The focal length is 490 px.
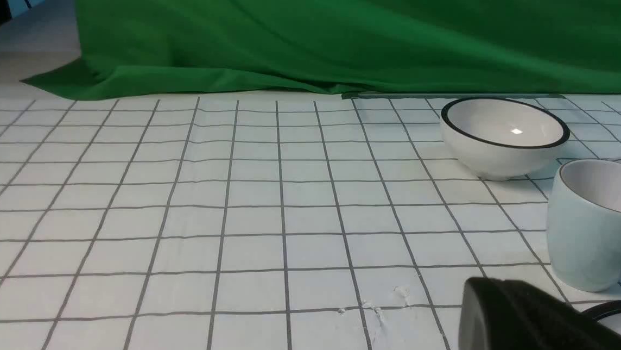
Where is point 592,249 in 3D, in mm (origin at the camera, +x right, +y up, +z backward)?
(182, -48, -316)

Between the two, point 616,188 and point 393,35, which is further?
point 393,35

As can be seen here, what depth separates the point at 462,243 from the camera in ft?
1.25

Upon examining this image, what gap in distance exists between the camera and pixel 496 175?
0.44 m

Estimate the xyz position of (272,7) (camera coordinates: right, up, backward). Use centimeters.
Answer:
(-4.5, 19.8, -58.7)

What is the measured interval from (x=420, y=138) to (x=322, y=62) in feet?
0.56

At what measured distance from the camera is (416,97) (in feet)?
2.07

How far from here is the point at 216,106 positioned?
580mm

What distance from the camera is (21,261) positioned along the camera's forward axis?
34.2cm

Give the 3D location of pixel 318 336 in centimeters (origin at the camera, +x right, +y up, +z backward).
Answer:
(0.5, -9.8, -29.7)

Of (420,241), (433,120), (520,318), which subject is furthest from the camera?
(433,120)

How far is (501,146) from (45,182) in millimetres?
389

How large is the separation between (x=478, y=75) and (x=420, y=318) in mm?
419

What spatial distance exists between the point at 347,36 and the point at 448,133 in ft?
0.73

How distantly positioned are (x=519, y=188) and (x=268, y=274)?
0.26 m

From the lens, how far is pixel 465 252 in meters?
0.37

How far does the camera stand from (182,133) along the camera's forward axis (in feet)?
1.69

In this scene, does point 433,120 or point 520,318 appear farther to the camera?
point 433,120

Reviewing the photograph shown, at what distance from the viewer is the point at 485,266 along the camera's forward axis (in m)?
0.36

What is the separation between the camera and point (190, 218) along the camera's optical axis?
393mm

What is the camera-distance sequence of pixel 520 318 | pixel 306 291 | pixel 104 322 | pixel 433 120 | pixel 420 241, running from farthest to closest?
pixel 433 120, pixel 420 241, pixel 306 291, pixel 104 322, pixel 520 318

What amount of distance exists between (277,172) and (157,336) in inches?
7.99

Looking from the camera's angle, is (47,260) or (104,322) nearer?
(104,322)
